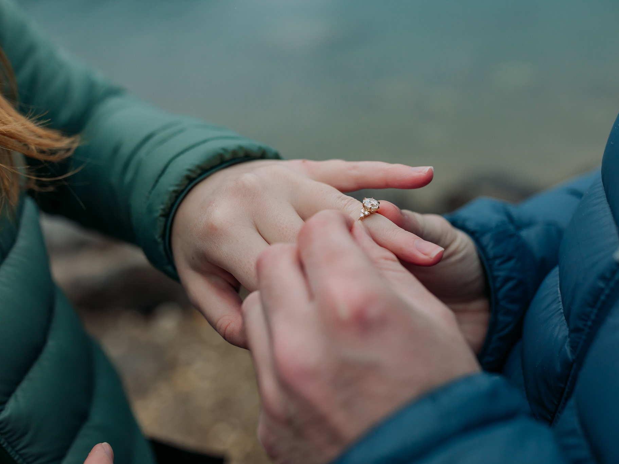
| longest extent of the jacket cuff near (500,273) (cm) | 9.5 |
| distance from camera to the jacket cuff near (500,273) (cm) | 29.4 |
